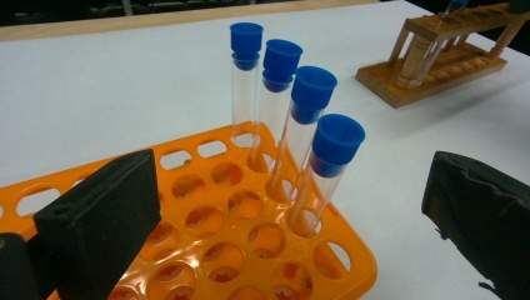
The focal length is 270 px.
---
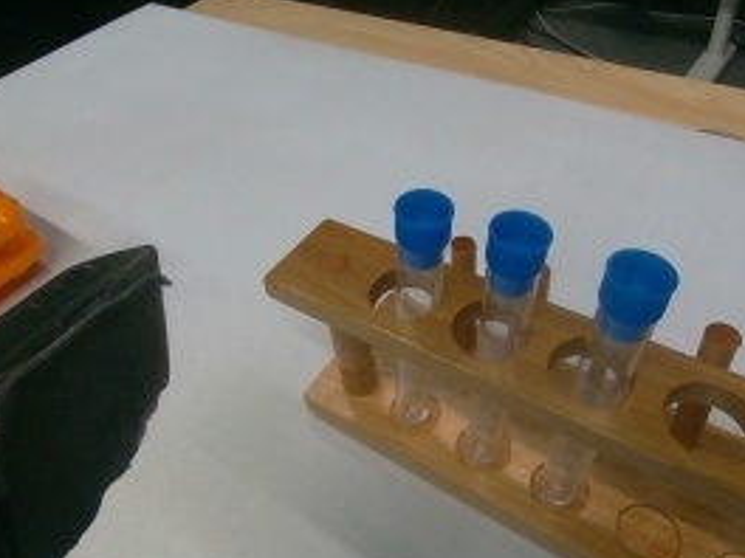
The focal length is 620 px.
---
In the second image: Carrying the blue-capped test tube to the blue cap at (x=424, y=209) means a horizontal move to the left in the frame.
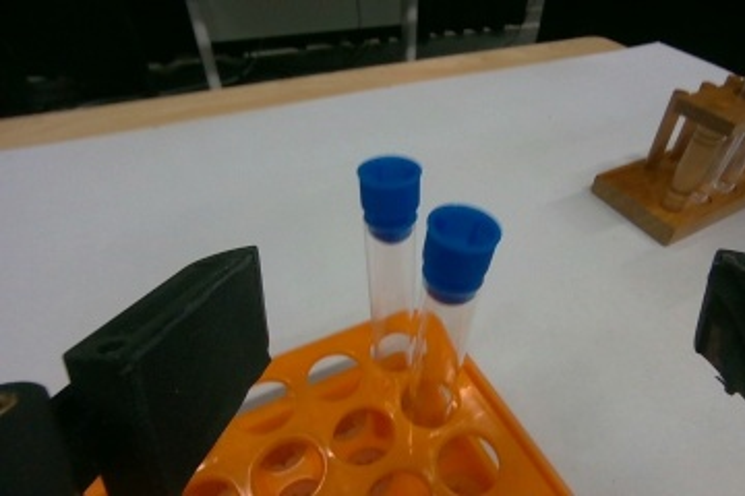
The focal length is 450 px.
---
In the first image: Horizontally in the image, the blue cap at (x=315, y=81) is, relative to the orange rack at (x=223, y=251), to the right.
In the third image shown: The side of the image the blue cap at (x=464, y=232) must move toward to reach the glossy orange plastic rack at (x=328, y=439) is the left.
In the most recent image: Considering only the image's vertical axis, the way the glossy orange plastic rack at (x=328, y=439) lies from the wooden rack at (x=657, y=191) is down.
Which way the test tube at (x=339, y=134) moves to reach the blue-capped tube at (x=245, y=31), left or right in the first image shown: left.
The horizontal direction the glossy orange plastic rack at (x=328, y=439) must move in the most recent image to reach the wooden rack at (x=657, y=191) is right.
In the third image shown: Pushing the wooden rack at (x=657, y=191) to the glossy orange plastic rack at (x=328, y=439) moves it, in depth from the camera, closer
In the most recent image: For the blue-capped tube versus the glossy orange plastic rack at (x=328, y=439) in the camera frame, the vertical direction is up.
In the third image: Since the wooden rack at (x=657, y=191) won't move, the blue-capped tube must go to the right in the image to meet it.
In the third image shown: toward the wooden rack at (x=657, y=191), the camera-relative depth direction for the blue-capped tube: farther
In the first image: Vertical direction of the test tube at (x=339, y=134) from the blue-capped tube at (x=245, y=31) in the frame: down
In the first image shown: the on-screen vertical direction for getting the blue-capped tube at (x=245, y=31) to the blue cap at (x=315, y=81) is down
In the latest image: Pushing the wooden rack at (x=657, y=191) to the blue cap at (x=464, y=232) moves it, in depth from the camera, closer
